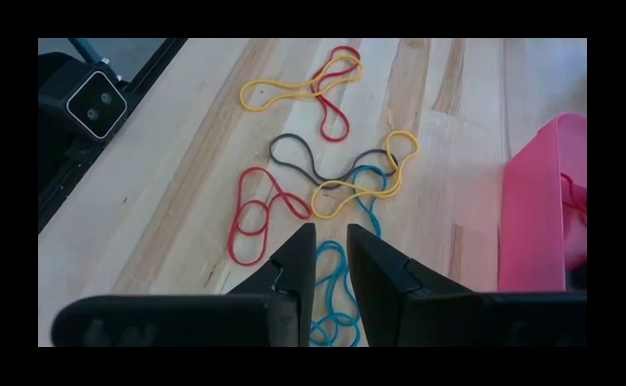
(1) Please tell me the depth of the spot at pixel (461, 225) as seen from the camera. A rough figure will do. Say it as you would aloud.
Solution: Twenty-five centimetres.
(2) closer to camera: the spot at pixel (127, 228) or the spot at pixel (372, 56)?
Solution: The spot at pixel (127, 228).
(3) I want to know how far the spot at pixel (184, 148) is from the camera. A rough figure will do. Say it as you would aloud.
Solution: Twenty-five centimetres.
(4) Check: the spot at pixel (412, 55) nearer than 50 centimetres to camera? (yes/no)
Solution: Yes.
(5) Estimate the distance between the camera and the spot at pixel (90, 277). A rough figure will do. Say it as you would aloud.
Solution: Twenty centimetres.
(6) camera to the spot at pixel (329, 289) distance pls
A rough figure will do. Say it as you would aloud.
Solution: Twenty-two centimetres.
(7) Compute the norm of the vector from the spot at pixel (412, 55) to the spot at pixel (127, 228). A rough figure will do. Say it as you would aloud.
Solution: Thirty-six centimetres.
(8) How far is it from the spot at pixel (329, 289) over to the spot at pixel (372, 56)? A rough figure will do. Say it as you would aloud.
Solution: Twenty-seven centimetres.
